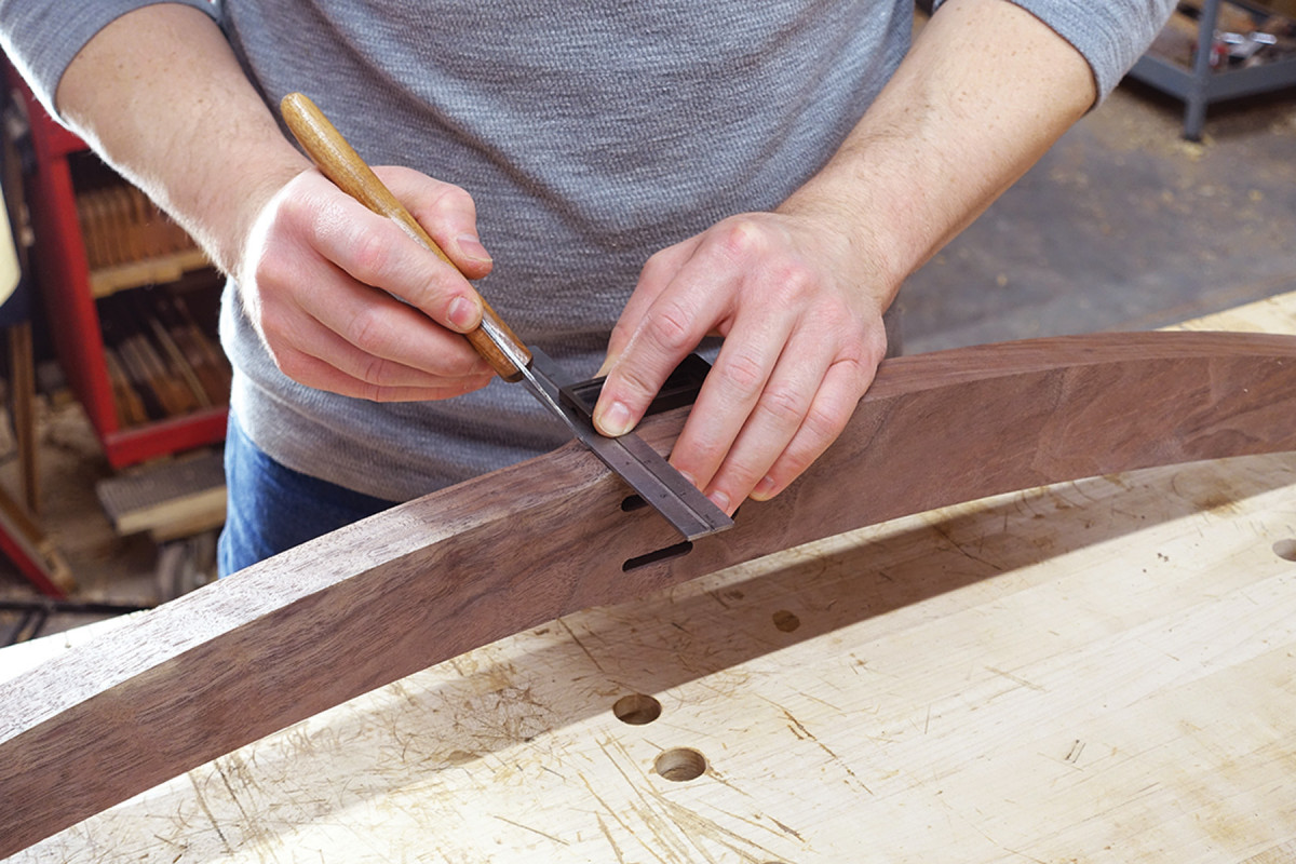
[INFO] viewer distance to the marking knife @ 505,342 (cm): 72.4
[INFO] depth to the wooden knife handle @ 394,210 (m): 0.716
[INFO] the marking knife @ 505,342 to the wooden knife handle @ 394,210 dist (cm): 6.8
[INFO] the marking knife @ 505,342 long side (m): 0.239
